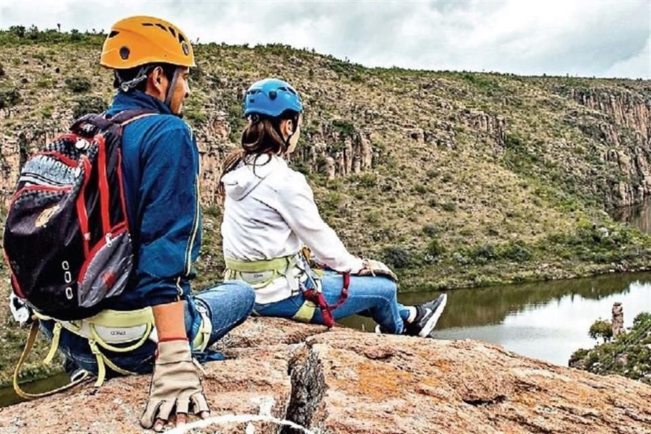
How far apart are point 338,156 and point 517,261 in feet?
48.4

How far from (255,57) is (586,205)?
36287mm

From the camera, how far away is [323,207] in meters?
51.4

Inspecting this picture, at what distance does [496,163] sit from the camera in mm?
70500

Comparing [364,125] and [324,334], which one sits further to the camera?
[364,125]

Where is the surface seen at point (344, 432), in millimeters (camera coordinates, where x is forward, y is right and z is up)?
(2826, 72, -805)

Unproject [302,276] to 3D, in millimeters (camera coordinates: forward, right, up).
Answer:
(4441, -137, -347)

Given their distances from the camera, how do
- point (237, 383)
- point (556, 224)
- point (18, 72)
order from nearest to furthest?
point (237, 383), point (18, 72), point (556, 224)

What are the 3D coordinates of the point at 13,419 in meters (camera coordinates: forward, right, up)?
(2.92, -1.20, -0.78)

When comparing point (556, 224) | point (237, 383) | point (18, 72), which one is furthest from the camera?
point (556, 224)

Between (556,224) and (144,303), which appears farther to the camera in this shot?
(556,224)

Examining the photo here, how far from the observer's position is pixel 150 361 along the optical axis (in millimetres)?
3047

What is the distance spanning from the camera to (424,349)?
3762mm

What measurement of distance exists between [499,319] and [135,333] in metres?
36.7

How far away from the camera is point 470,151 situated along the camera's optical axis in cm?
6869

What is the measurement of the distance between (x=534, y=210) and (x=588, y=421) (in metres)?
59.6

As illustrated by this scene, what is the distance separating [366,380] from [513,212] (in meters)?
57.3

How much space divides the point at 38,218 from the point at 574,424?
231 centimetres

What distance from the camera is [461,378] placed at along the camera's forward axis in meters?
3.44

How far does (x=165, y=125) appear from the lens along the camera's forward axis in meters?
2.75

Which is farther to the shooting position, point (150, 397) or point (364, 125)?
point (364, 125)

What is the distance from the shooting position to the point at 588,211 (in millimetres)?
69188

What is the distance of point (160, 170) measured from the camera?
2703 mm
